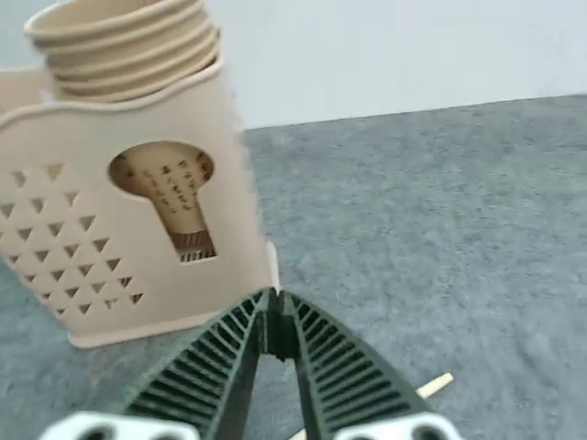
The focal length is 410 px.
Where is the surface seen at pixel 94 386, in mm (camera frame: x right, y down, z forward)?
(-124, 98, 245)

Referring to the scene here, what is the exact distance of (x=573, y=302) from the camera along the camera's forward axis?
247 mm

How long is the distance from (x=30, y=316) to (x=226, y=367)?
0.266 m

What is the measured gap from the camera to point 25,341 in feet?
0.911

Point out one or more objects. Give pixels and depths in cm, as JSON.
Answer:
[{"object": "basket", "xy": [92, 247], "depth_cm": 21.8}]

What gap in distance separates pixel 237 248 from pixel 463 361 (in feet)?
0.458

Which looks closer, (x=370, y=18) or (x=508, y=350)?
(x=508, y=350)

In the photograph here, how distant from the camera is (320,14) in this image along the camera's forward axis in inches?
15.51

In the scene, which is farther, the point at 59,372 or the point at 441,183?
the point at 441,183

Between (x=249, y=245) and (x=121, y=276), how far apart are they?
7.3 cm

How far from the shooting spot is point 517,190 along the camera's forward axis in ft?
1.088

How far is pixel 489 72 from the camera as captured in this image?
0.425m

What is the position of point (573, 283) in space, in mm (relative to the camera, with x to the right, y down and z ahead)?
(167, 39, 256)

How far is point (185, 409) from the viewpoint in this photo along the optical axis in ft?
0.271

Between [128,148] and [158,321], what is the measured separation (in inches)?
5.00

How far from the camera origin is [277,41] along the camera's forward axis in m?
0.411

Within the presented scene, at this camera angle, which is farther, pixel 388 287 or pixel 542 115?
pixel 542 115

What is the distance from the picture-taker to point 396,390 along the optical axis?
85 millimetres
